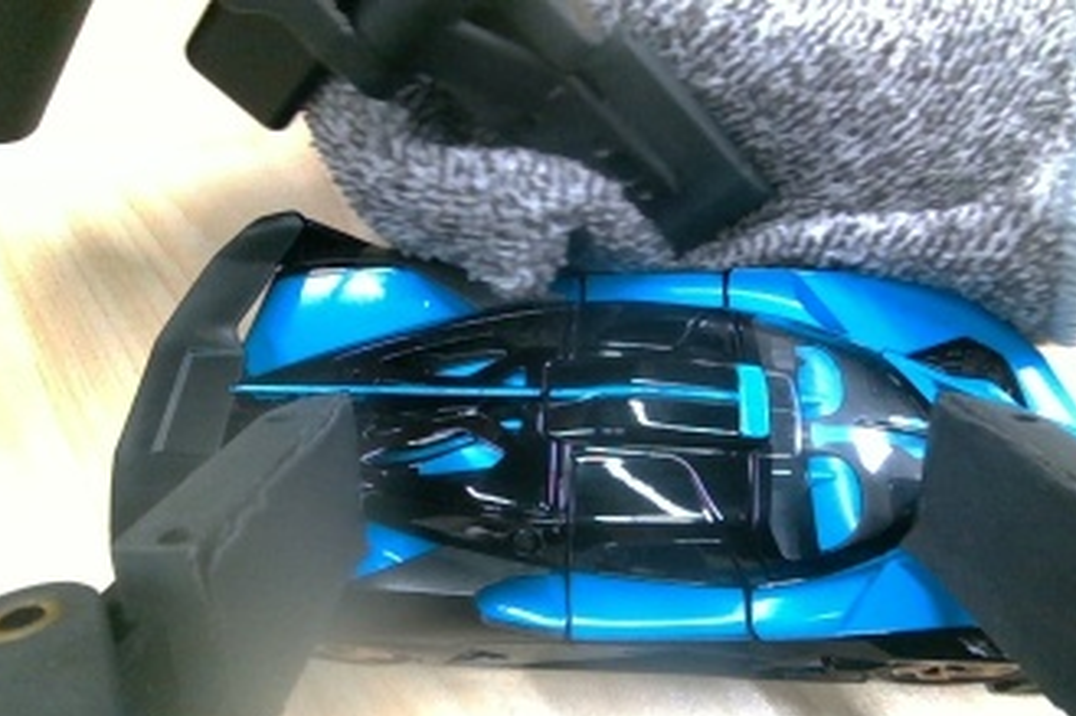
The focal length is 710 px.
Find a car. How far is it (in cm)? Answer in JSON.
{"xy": [642, 433], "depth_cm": 9.7}
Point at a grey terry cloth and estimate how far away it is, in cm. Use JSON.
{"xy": [933, 119], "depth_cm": 11.1}
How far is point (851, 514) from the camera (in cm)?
10.1
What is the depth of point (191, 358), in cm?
10.8
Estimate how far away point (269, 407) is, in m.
0.106
